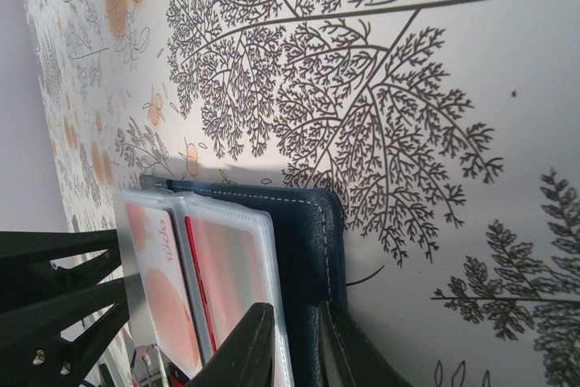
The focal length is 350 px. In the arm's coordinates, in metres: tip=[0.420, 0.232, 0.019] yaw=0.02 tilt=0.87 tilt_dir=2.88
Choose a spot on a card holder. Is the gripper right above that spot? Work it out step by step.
Card holder: at (304, 210)
Going straight down, the gripper lands at: (316, 312)
Offset right in the picture ≈ -0.005 m
Offset up in the picture ≈ 0.029 m
Picture right, in the arm's axes = (cos(yaw), sin(yaw)) = (cos(0.02), sin(0.02)) = (1.000, 0.020)
Picture up, in the arm's axes = (-sin(yaw), cos(yaw)) = (-0.020, 1.000)
Move = offset right * picture right + offset up * picture up = -0.005 * (1.000, 0.020) + 0.029 * (-0.020, 1.000) = (-0.006, 0.029) m
New position = tip + move = (0.420, 0.232) + (-0.006, 0.029) = (0.414, 0.261) m
Length of the move = sqrt((-0.006)^2 + 0.029^2) = 0.030 m
Lined up (within 0.02 m)? 0.030 >= 0.02, so no
